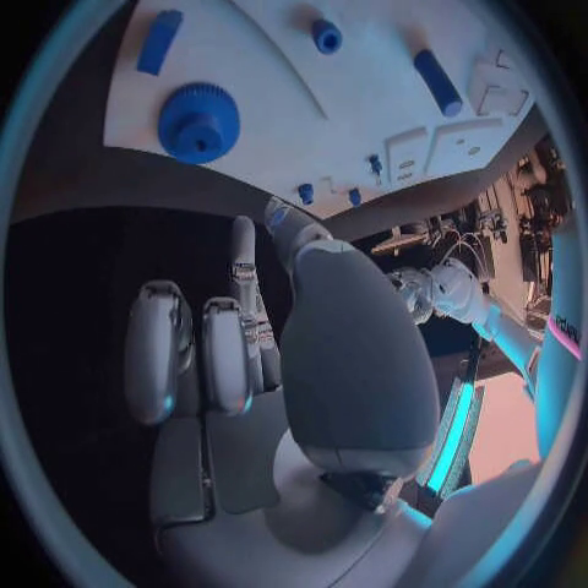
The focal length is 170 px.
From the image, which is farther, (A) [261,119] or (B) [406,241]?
(B) [406,241]

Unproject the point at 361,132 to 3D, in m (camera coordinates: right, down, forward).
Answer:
(0.075, -0.134, 0.130)

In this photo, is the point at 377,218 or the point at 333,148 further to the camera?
the point at 377,218

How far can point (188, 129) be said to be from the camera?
75 millimetres

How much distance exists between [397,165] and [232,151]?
0.214 metres

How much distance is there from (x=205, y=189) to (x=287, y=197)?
0.125 metres

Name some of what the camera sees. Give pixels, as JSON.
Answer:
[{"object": "short blue bar", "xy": [159, 42]}, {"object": "blue gear", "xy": [199, 120]}]

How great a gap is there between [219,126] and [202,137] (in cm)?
1.3

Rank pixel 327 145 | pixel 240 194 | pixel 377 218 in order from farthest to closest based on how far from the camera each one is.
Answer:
pixel 377 218 → pixel 240 194 → pixel 327 145

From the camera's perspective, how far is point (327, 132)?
129 millimetres

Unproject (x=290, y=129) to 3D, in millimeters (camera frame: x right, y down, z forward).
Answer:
(1, -119, 120)

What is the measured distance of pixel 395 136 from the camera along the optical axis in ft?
0.429

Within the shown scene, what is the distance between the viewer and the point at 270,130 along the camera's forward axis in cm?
11.8

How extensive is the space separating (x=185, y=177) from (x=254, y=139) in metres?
0.084

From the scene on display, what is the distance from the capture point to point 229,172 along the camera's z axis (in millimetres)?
157

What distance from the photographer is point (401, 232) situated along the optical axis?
142.1cm

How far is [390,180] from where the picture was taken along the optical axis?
0.226m

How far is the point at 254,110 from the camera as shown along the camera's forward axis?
0.312 ft
